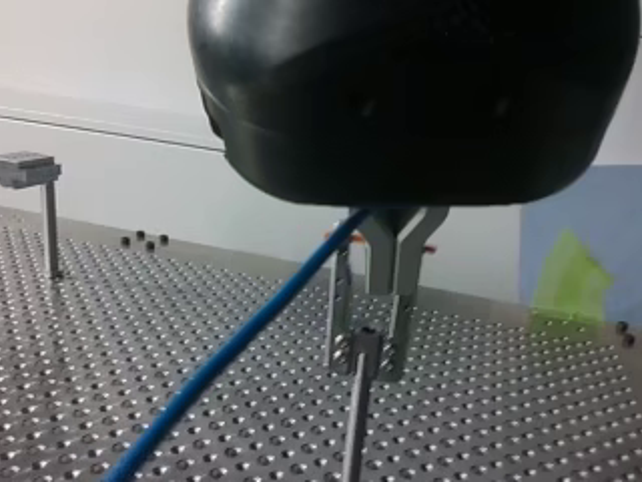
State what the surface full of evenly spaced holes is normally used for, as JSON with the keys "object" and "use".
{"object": "perforated metal table", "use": "mounting and fixing parts or equipment in place"}

What is the depth value of the spot at (x=217, y=169)? Tell me briefly.
It's about 118.0 cm away.

How far back from the lens is the spot at (x=13, y=93)? Tell me briefly.
About 147.3 cm.

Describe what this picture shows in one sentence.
A robot gripper with a dark rounded body and metal fingers is seen over a metal table full of holes, with a blue cable crossing the view and a post standing at the left.

Does the camera see the thin post at (x=354, y=430) at a greater distance than the point at (x=47, y=215)? Return a boolean.
False

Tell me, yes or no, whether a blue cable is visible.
Yes, there is one.

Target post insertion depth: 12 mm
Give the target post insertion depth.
The target post insertion depth is 12 mm.

Camera-to-perforated table at (x=61, y=352) range? Tell me briefly.
44.8 cm or so.

